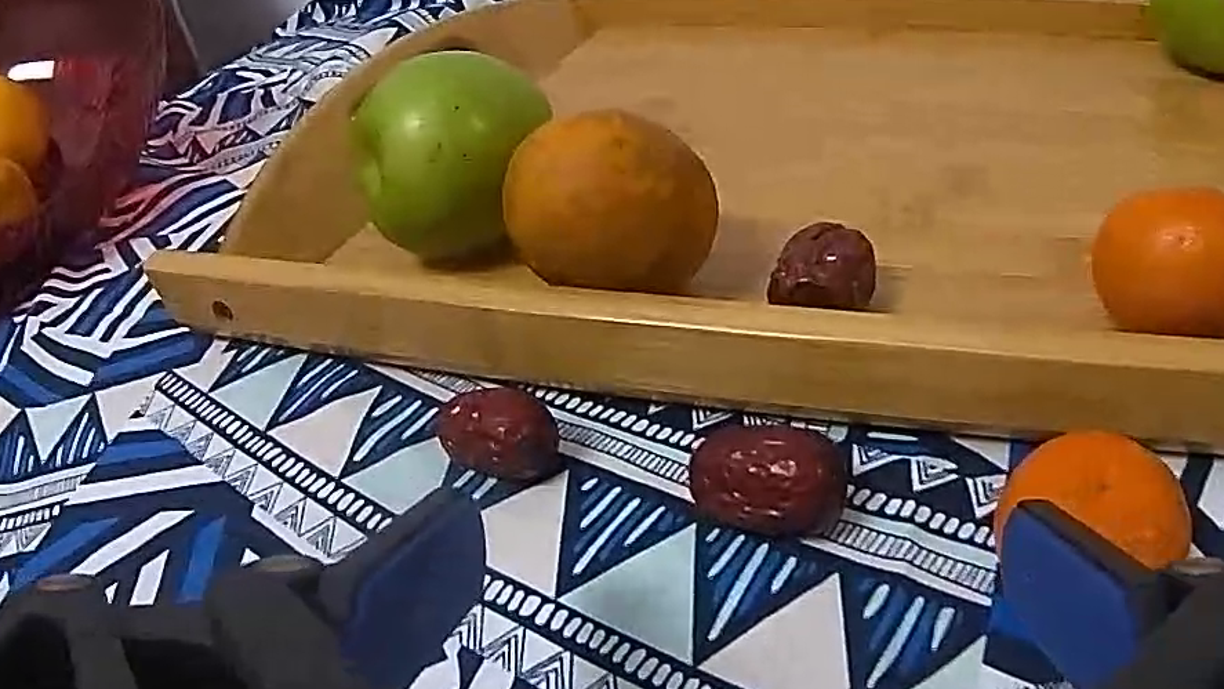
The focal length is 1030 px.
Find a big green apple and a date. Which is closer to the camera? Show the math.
Big green apple: pixel (442, 149), depth: about 25.4 cm
Date: pixel (824, 264), depth: about 23.0 cm
Comparison: 23.0 < 25.4
Answer: date
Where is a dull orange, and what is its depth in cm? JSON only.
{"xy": [612, 199], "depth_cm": 22.6}
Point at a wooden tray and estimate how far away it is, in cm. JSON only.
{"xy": [896, 348], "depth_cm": 20.4}
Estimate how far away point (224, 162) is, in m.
0.421
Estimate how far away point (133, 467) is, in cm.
23.5
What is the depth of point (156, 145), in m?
0.472
